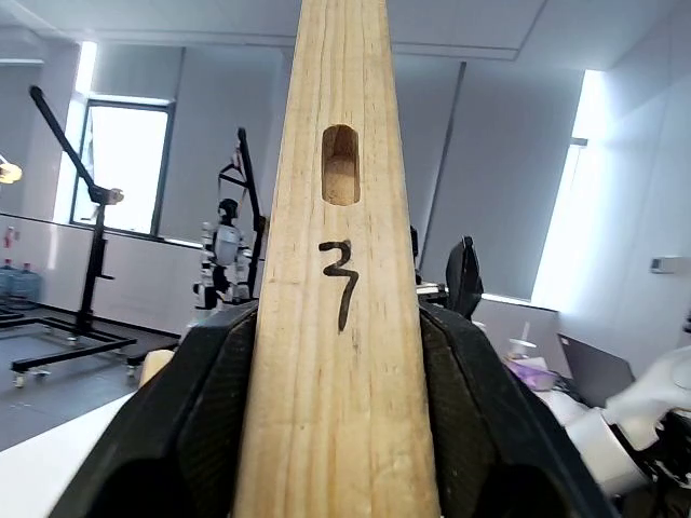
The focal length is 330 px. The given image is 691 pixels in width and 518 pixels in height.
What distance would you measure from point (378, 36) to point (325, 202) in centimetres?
7.1

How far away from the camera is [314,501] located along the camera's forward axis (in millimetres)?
63

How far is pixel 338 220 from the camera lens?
0.087 metres

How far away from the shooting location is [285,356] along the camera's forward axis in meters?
0.073

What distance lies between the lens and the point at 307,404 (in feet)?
0.225

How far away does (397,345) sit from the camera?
0.239 ft

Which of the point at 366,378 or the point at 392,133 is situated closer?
the point at 366,378

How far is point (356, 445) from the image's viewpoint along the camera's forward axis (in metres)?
0.065

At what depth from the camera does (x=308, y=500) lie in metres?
0.063

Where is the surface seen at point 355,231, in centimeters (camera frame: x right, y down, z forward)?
(0.3, -1.3, 8.6)

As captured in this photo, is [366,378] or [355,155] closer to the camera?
[366,378]

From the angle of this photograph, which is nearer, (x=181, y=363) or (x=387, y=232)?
(x=181, y=363)

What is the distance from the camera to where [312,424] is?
0.067 metres

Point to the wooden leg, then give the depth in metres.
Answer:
[347,452], 0.064 metres

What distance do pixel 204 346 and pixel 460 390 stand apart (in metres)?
0.051

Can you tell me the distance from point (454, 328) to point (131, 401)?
0.216 ft

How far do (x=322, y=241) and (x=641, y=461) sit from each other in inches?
15.44

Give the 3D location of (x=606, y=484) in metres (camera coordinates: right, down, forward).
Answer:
(0.244, 0.188, 0.304)
